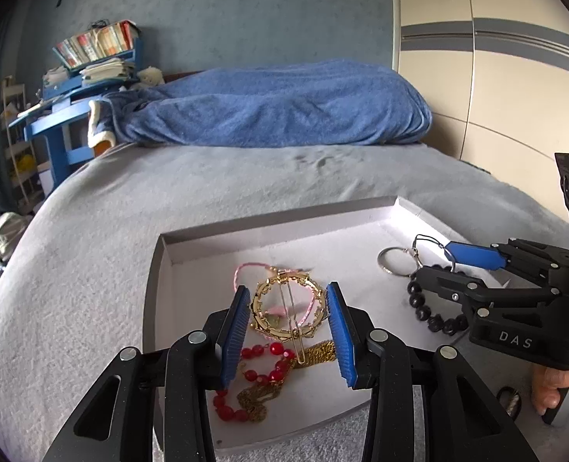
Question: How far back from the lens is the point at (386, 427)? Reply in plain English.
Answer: From where the picture was taken, the point at (386, 427) is about 1.5 inches away.

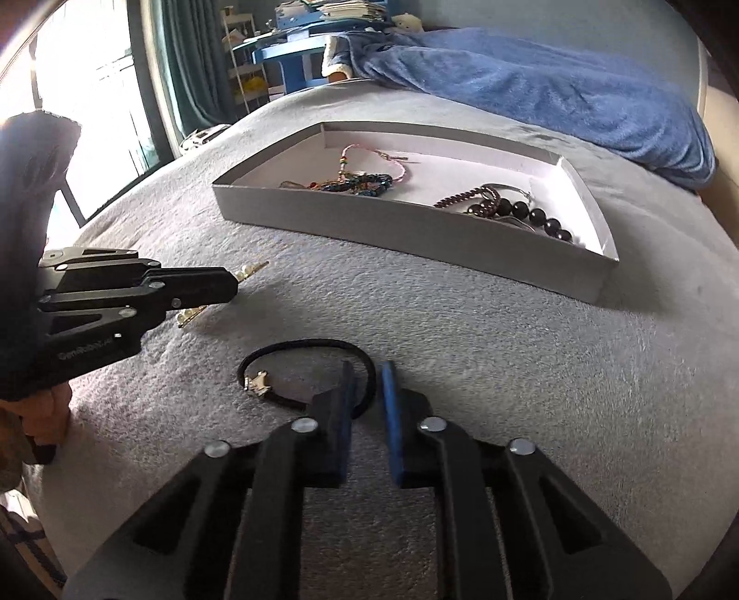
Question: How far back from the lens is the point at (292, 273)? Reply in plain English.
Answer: From where the picture was taken, the point at (292, 273) is about 6.6 inches away.

